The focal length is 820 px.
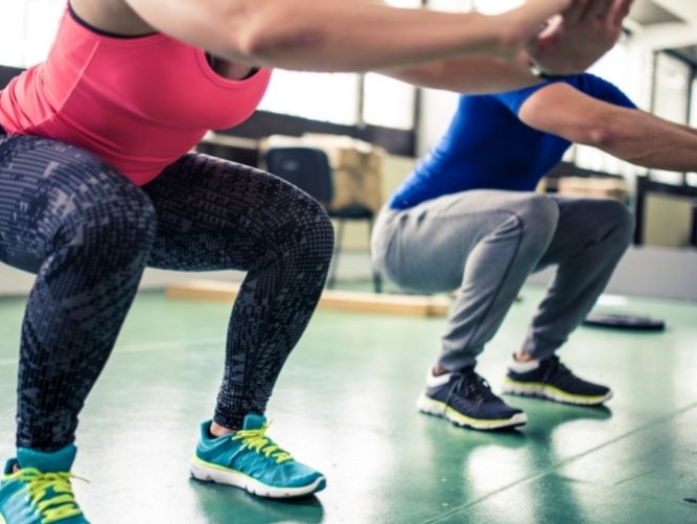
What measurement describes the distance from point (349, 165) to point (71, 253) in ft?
13.4

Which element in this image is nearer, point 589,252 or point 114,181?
point 114,181

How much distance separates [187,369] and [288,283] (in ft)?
3.73

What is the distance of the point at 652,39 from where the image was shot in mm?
10158

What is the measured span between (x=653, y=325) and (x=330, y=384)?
212 centimetres

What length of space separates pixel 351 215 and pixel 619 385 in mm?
2582

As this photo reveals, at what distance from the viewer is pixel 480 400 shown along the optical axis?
1.82 m

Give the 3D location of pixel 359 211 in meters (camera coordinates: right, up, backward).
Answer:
(0.07, 0.29, -4.78)

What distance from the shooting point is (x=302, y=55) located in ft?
2.59

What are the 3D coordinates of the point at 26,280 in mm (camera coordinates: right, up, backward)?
(-1656, -97, -4196)

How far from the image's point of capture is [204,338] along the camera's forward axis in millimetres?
2944

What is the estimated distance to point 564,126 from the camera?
1.53m

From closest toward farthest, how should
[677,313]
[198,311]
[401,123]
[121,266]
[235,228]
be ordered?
[121,266], [235,228], [198,311], [677,313], [401,123]

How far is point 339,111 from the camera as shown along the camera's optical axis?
6.54 m

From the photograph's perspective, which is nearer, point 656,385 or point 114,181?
point 114,181

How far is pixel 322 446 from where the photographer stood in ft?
5.25

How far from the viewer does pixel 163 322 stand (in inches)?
130

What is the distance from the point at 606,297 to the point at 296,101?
2.62 m

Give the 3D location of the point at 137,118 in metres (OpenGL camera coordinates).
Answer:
(-0.28, 0.19, -1.08)

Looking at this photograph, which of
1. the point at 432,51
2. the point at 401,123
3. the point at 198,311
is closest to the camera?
the point at 432,51

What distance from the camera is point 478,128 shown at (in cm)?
185

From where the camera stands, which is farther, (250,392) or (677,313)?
(677,313)

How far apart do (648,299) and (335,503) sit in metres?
4.94
